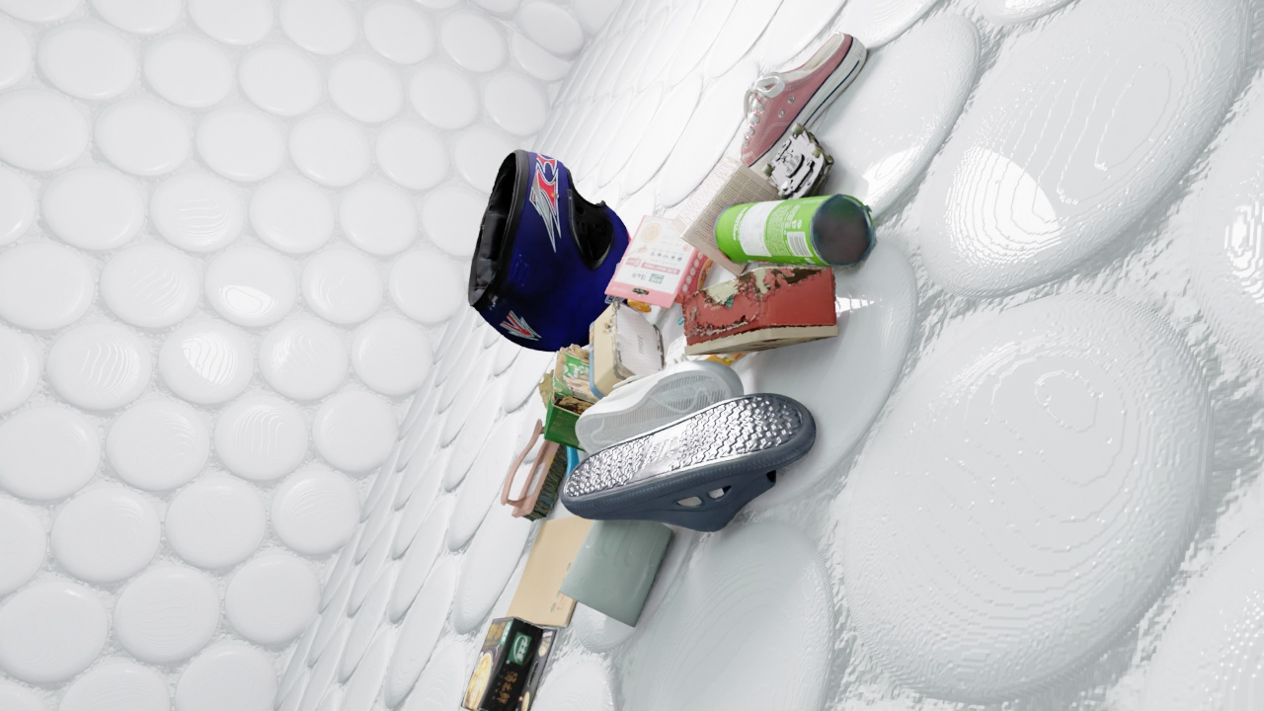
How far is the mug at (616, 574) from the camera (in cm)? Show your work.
Opposite edges: (651, 521), (608, 617)
Real size across the line of sight ≈ 10.7 cm
Size in the image = √((651 - 608)² + (617 - 521)²) = 105 px
Focal length ≈ 910 px
Distance = focal length × real size / size in the image = 910 × 10.7 / 105 = 92.7 cm
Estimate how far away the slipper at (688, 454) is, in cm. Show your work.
Opposite edges: (572, 514), (813, 417)
Real size across the line of sight ≈ 24.3 cm
Size in the image = √((813 - 572)² + (514 - 417)²) = 260 px
Distance = focal length × real size / size in the image = 910 × 24.3 / 260 = 85.0 cm
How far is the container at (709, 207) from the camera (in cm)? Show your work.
Opposite edges: (760, 173), (702, 253)
Real size across the line of sight ≈ 11.9 cm
Size in the image = √((760 - 702)² + (253 - 173)²) = 99 px
Distance = focal length × real size / size in the image = 910 × 11.9 / 99 = 109.4 cm
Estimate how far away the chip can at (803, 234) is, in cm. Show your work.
Opposite edges: (714, 230), (874, 230)
Real size across the line of sight ≈ 16.6 cm
Size in the image = 874 - 714 = 160 px
Distance = focal length × real size / size in the image = 910 × 16.6 / 160 = 94.4 cm
